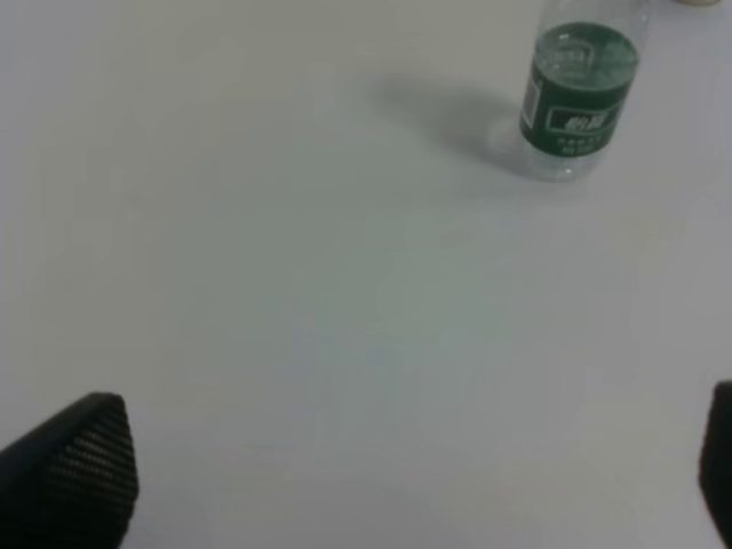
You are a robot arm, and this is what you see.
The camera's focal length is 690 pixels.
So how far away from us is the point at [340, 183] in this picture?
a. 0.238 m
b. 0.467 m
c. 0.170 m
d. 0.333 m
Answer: b
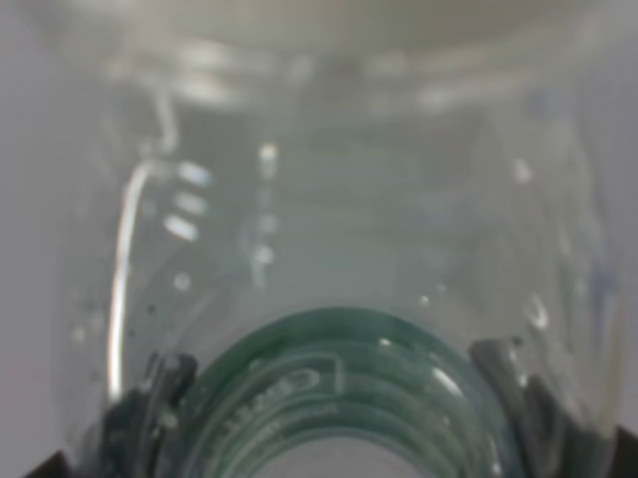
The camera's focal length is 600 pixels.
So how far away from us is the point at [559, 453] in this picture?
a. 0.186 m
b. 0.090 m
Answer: b
